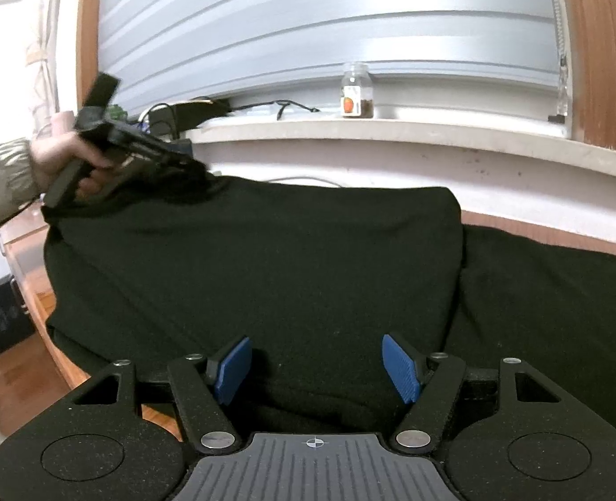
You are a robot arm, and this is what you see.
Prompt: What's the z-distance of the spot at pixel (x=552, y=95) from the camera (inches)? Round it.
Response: 13 in

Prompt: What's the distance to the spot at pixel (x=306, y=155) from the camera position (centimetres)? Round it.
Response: 53 cm

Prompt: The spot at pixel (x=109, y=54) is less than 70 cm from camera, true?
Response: no

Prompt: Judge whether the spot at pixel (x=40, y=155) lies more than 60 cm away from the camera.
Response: no

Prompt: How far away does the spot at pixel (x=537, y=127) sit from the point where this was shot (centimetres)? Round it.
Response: 39 cm

